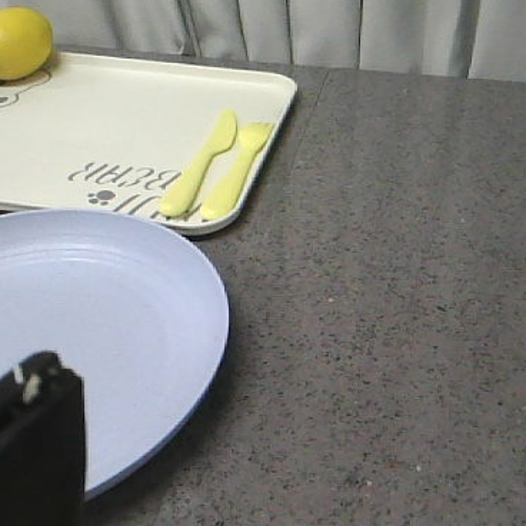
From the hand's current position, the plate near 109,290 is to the left.
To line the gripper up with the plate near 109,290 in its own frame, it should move 0.12 meters left and 0.13 meters down.
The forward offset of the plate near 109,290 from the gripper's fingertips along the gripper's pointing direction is 0.29 meters.
